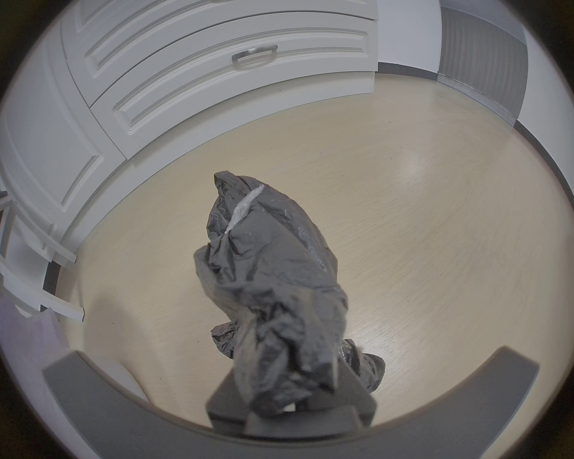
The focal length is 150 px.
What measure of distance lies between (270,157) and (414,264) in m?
0.247

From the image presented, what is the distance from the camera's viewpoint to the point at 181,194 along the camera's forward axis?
9.84 inches

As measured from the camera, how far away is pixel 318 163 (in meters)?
0.214

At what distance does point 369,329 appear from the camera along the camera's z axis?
0.328 ft

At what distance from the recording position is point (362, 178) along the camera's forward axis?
18.2 centimetres

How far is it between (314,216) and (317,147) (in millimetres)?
143

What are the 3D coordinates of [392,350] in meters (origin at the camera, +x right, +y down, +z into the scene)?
(0.082, 0.093, 0.087)

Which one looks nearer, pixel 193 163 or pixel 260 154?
pixel 260 154

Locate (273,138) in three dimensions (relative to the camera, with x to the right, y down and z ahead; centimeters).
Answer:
(-2.7, -18.5, 28.5)

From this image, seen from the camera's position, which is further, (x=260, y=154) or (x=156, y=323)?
(x=260, y=154)

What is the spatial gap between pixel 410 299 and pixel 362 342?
0.054 m

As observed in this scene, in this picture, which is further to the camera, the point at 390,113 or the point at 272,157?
the point at 390,113

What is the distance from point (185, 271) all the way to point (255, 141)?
0.902 ft

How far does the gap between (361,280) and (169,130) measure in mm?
485

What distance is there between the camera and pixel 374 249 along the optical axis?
133mm

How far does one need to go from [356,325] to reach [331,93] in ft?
1.861

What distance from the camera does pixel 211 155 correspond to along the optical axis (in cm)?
30.8

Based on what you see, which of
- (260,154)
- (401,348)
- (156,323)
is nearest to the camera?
(401,348)

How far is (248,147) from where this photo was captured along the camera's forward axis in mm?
284

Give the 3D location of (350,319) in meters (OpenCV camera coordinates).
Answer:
(0.051, 0.071, 0.108)

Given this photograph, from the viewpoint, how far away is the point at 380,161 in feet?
0.638

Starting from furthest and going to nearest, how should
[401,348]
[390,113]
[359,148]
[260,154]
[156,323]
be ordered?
[390,113], [260,154], [359,148], [156,323], [401,348]

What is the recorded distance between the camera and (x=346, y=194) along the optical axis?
174mm
